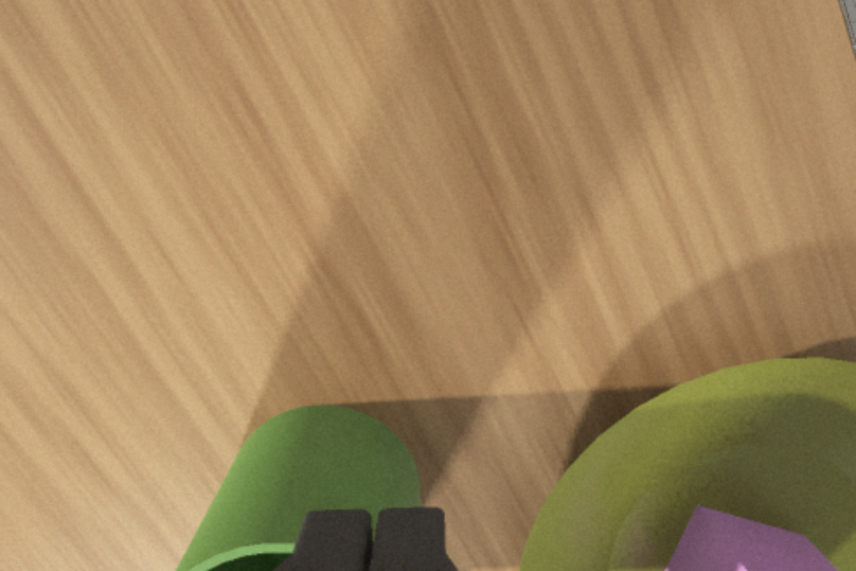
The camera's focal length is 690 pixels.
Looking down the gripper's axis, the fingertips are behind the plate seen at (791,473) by 19.5 centimeters.
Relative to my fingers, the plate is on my right.
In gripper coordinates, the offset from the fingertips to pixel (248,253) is 6.6 centimeters left, 1.3 centimeters up and 19.1 centimeters forward.
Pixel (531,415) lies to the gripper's right.
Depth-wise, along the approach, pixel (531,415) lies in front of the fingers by 19.5 centimeters.
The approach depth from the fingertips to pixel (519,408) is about 19.5 centimeters.
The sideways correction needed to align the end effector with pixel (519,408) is 4.7 centimeters right.
